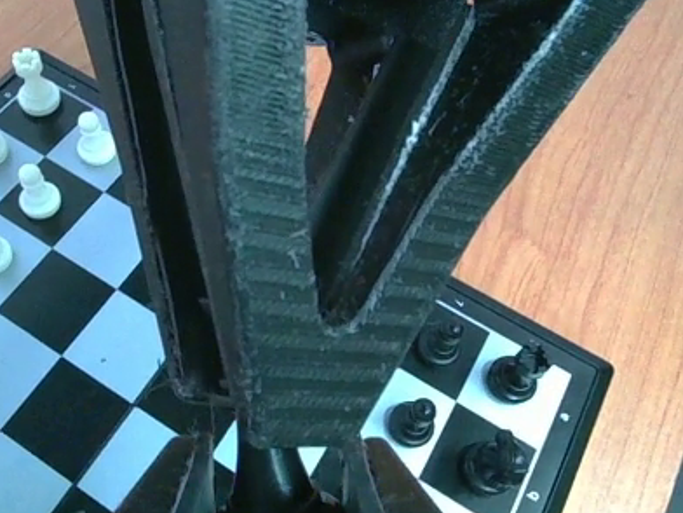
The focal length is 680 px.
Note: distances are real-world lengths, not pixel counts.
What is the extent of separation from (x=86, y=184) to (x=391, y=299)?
0.221 metres

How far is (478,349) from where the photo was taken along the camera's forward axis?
0.262 meters

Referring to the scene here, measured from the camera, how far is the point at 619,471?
0.868 feet

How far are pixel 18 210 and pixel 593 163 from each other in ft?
0.853

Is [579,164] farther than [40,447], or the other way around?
[579,164]

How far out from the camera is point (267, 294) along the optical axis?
0.072 metres

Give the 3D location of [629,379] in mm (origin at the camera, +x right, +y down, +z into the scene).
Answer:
(114, 49, 283)

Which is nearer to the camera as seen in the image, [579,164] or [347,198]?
[347,198]

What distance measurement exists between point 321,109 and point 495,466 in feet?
0.502

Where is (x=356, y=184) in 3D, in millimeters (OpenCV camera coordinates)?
(2, -9, 88)

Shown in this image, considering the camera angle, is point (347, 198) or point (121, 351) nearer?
point (347, 198)

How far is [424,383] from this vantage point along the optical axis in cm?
25.2

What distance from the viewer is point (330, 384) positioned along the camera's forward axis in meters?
0.081

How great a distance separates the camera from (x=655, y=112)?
0.356m

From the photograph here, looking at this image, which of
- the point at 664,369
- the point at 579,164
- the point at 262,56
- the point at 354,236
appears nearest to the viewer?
the point at 262,56

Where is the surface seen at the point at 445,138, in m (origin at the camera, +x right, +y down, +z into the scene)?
(0.012, -0.014, 0.082)

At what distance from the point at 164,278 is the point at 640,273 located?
0.882 feet

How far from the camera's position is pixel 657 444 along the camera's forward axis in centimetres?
27.2

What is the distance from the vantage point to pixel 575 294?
0.981 ft

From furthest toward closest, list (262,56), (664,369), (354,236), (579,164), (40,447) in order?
(579,164) > (664,369) > (40,447) > (354,236) > (262,56)

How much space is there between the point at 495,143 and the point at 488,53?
0.038 ft

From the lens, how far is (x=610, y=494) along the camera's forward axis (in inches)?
10.24

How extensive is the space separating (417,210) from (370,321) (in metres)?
0.014
